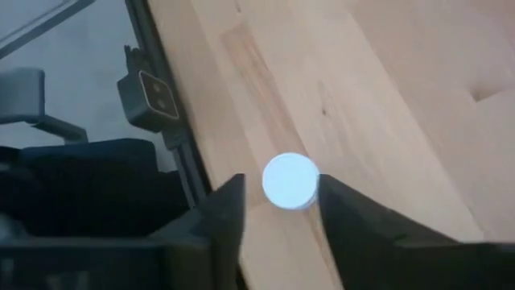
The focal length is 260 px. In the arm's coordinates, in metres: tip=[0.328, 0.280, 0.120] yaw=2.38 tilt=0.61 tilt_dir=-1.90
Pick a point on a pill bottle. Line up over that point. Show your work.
Pill bottle: pixel (290, 180)
Going straight down, the gripper lands at: (299, 190)
Offset right in the image ≈ -0.005 m
Offset up in the image ≈ 0.005 m
Image right, in the arm's axes = (cos(yaw), sin(yaw)) = (cos(2.38), sin(2.38)) = (-0.724, 0.690)
Image up, in the arm's axes = (-sin(yaw), cos(yaw)) = (-0.690, -0.724)
Move = offset right · image right + offset up · image up = -0.005 · (-0.724, 0.690) + 0.005 · (-0.690, -0.724) = (0.000, -0.007) m
Target = tip + move = (0.328, 0.280) + (0.000, -0.007) = (0.328, 0.273) m
Distance to move = √(0.000² + (-0.007)²) = 0.007 m
Lined up already (within 0.02 m)? 0.007 < 0.02, so yes
